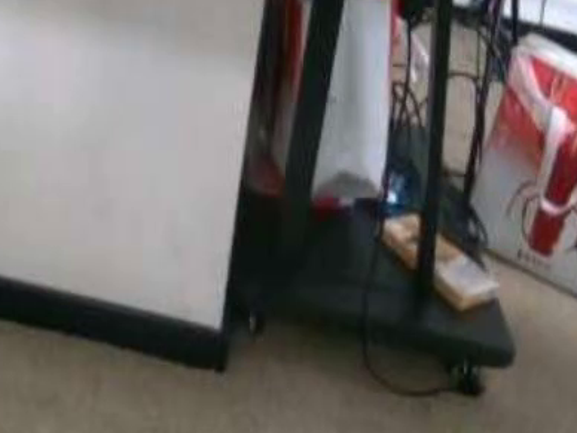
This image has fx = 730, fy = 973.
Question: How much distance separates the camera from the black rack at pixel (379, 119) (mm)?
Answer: Somewhere near 1110 mm.

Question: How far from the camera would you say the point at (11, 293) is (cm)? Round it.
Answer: The point at (11, 293) sits about 92 cm away.

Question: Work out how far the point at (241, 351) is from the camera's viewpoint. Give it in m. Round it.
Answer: The point at (241, 351) sits about 1.01 m away.

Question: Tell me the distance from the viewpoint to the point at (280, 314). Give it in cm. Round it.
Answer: It's about 102 cm away.

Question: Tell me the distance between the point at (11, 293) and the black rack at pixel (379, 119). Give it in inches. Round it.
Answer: Around 22 in, point to point.

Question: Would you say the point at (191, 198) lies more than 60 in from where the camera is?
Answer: No

